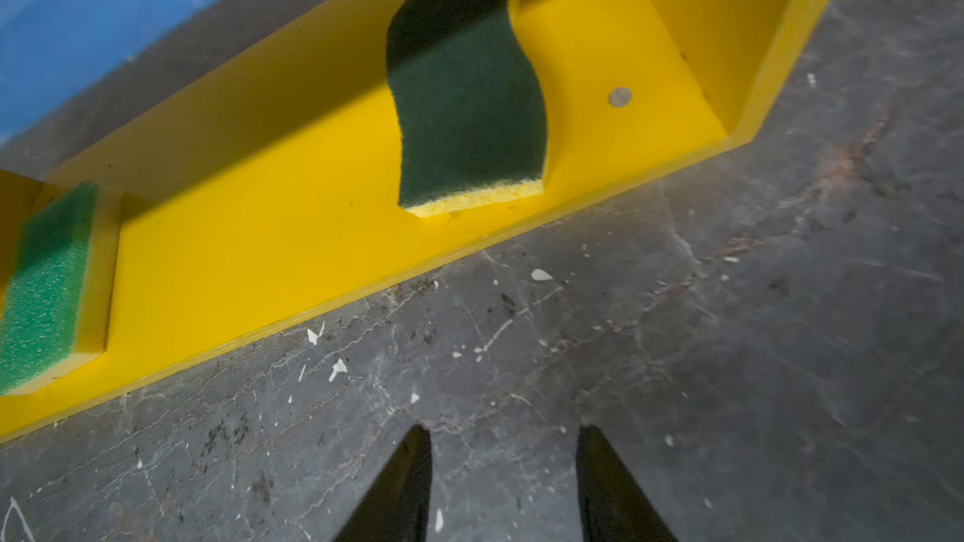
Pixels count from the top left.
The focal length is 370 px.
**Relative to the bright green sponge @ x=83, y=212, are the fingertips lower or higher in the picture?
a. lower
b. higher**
a

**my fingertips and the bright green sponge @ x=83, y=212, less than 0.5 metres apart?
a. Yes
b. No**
a

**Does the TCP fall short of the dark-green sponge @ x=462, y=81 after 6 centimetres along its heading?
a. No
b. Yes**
b

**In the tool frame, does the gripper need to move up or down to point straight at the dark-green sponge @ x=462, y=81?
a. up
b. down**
a

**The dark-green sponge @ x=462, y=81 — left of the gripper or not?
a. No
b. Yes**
b

